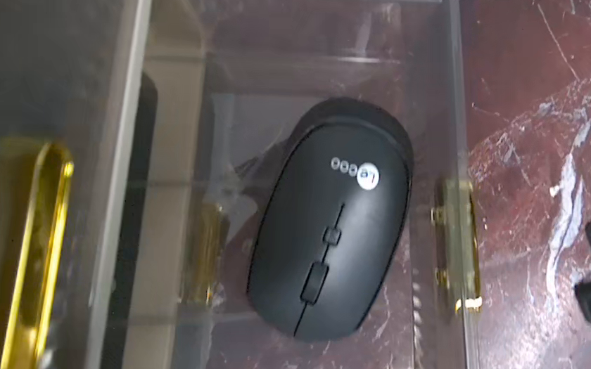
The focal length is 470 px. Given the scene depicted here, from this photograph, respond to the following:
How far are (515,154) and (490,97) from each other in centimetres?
4.1

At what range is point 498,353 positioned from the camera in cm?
29.4

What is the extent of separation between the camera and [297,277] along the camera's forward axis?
19.6 centimetres

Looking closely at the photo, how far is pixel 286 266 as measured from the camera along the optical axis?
0.646 feet

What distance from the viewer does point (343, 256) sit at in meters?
0.193

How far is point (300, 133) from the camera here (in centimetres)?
20.1

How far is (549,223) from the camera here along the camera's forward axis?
0.299m

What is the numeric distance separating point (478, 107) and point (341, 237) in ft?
0.570

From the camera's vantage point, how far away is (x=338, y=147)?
0.631 ft

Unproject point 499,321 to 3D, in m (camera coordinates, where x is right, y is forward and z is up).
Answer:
(0.133, 0.296, -0.083)

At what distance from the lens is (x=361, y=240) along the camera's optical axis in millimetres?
193

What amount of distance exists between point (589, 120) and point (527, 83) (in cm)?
5.1

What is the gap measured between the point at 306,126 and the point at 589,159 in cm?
22.5

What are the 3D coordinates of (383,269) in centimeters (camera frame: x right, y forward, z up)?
(3.8, 19.9, -3.3)

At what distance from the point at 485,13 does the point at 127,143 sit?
26.7 cm

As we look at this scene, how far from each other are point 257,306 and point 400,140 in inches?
3.41

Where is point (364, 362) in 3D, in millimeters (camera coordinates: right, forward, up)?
(45, 299, -102)

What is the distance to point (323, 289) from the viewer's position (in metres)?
0.196
